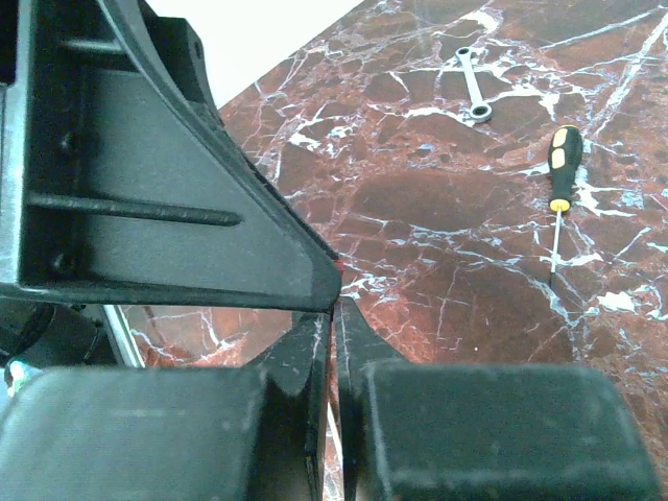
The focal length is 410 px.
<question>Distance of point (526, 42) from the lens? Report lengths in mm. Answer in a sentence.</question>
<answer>I'd estimate 478 millimeters.</answer>
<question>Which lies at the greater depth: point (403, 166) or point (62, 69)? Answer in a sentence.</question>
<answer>Point (403, 166) is further.</answer>
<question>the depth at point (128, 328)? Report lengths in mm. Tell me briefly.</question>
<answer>Roughly 433 millimeters from the viewpoint.</answer>
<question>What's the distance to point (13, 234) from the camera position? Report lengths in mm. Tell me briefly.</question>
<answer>Looks like 102 millimeters.</answer>
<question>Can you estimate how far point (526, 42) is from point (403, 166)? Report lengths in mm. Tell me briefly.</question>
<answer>Around 225 millimeters, point to point.</answer>
